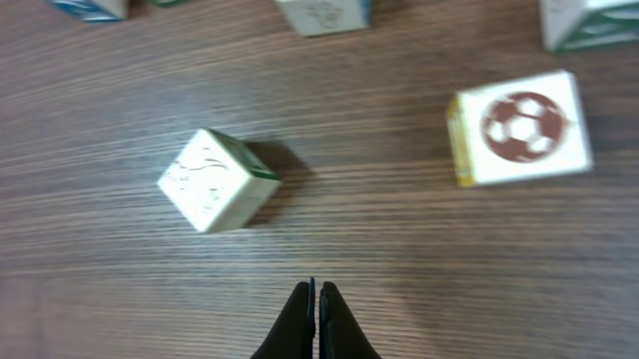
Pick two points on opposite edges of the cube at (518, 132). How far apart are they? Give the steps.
Real span: about 3.0 cm
Opposite edges: (510, 80), (526, 179)
Span in the image = sqrt((526 - 510)^2 + (179 - 80)^2) = 100 px
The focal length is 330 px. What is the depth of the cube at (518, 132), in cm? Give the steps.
Distance = focal length * real span / span in the image = 330 * 3.0 / 100 = 9.9 cm
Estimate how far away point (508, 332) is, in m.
0.121
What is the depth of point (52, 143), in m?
0.192
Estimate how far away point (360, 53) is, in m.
0.143
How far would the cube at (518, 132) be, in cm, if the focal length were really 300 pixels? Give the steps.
Distance = focal length * real span / span in the image = 300 * 3.0 / 100 = 9.0 cm
